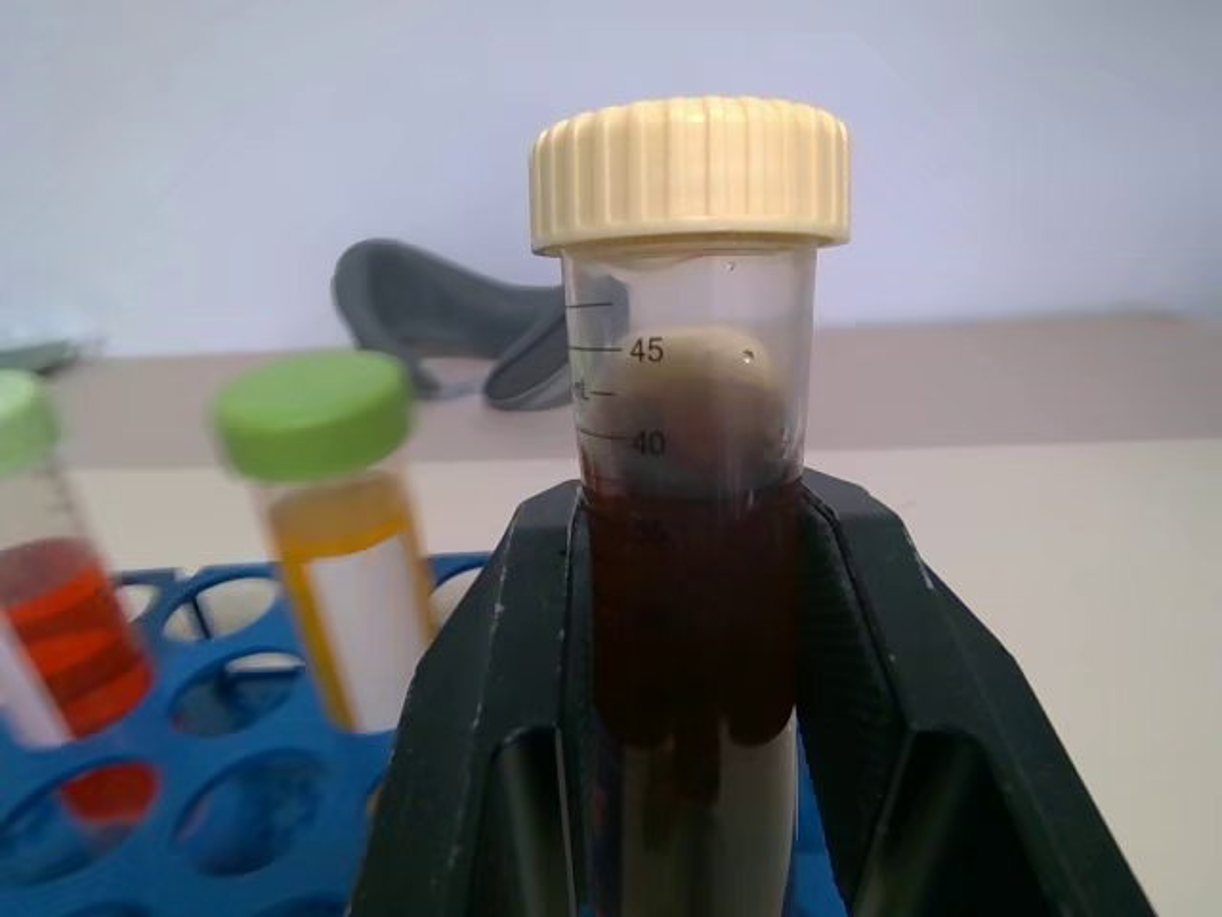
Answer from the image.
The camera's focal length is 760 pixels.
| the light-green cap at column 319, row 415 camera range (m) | 0.132 |
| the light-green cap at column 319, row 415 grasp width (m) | 0.035 |
